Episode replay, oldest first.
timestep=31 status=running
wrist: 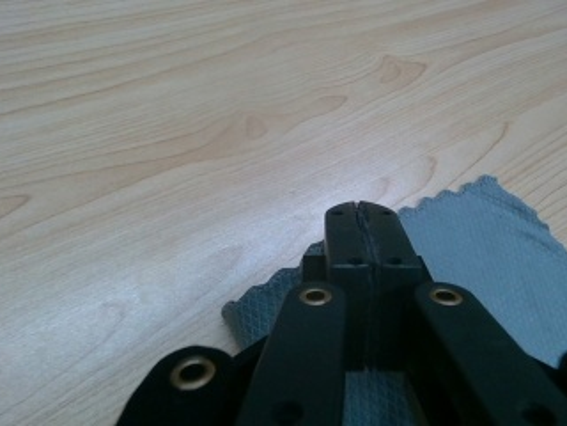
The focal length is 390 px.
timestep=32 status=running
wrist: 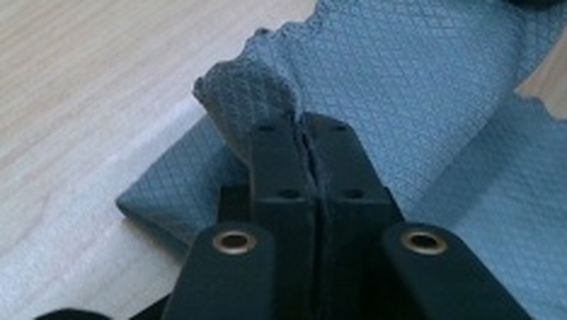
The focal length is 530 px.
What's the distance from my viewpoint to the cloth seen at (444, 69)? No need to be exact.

About 0.12 m

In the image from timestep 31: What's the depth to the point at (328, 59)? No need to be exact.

About 0.24 m

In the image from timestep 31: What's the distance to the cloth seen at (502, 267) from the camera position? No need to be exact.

About 0.18 m

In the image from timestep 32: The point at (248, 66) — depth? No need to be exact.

About 0.09 m

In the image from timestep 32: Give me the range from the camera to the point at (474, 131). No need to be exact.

About 0.12 m

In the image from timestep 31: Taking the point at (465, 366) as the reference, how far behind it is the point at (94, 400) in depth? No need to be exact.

About 0.09 m

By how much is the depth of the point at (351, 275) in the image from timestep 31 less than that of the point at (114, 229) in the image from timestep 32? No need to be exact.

0.06 m

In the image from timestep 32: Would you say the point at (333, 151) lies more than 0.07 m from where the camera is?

Yes

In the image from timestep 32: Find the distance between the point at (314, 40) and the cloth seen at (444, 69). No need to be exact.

About 0.03 m

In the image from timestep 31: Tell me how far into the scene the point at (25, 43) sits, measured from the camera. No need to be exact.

About 0.21 m

